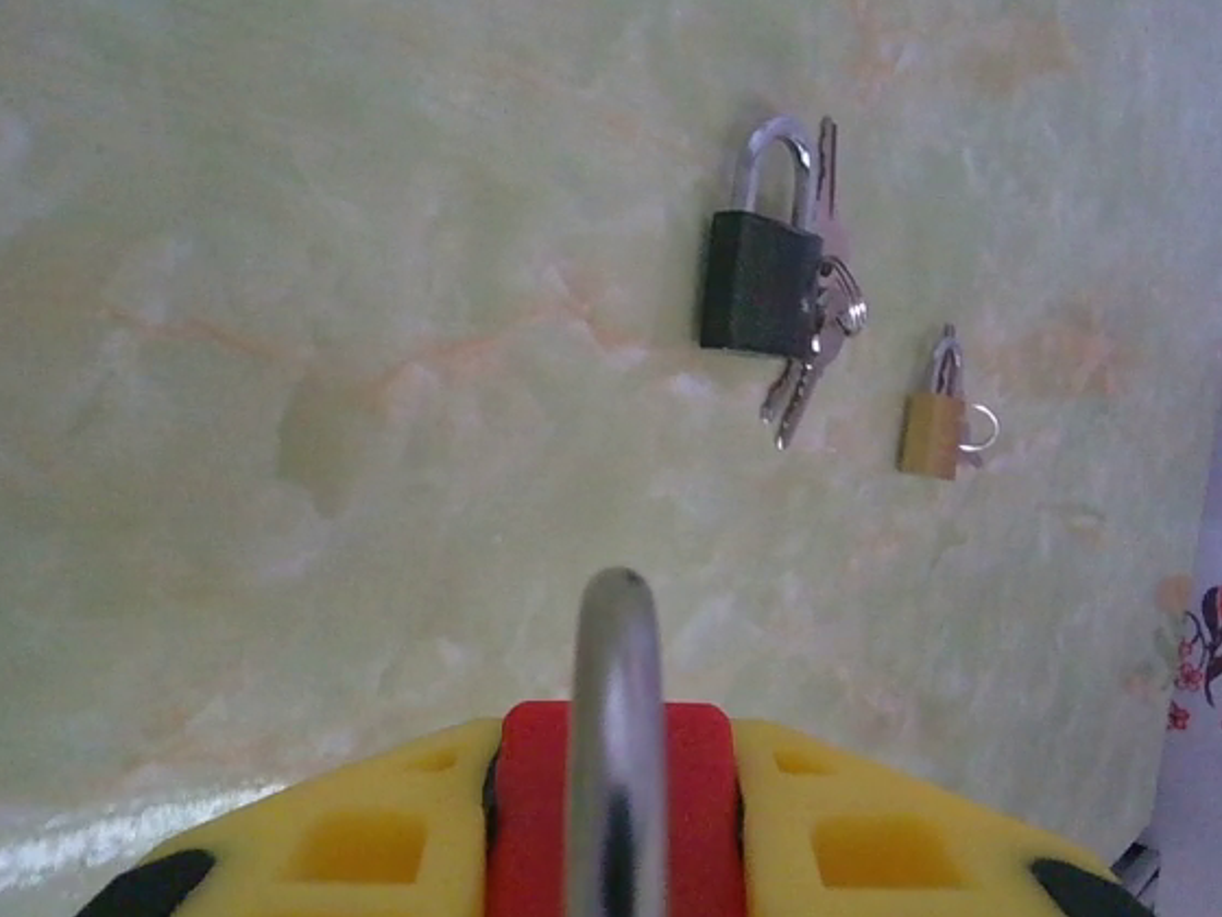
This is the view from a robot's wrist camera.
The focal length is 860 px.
In image terms, the vertical direction the silver shackle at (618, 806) must move to reach the dark padlock is up.
Pushing the dark padlock to the silver shackle moves it, in depth from the camera, closer
